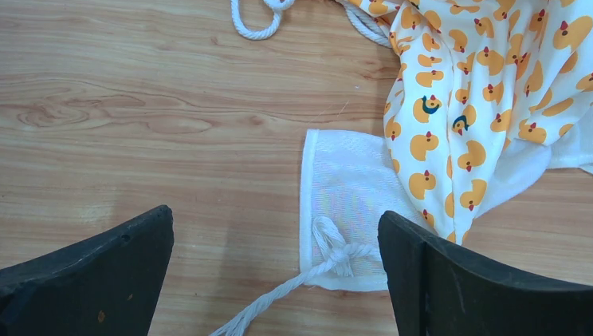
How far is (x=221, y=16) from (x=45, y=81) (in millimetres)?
142

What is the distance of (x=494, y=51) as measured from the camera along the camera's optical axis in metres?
0.197

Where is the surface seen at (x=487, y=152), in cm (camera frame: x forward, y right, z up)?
(18.0, 9.9, 0.8)

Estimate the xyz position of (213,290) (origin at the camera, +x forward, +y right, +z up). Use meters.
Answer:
(0.187, -0.046, -0.068)

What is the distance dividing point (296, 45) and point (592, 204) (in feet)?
0.787

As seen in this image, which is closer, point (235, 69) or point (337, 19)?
point (235, 69)

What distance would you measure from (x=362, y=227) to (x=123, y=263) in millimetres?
137

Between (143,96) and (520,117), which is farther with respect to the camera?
(143,96)

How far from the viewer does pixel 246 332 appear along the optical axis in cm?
17.9

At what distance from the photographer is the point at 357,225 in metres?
0.204

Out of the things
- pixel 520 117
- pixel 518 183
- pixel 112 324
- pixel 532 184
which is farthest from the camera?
pixel 532 184

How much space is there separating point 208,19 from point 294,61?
8.2 centimetres

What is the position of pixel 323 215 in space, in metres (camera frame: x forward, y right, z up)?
(0.205, 0.016, -0.028)

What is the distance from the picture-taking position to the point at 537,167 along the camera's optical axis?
0.711 feet

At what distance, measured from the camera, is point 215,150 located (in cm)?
22.8

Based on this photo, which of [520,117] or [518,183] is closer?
[520,117]

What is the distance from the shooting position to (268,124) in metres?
0.241

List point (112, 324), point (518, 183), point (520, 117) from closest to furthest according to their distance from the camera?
1. point (112, 324)
2. point (520, 117)
3. point (518, 183)

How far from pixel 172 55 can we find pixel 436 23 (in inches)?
7.53

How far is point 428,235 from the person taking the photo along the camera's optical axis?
108 millimetres

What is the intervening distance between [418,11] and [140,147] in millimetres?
213

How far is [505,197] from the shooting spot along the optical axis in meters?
0.217

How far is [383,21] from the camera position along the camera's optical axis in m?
0.284
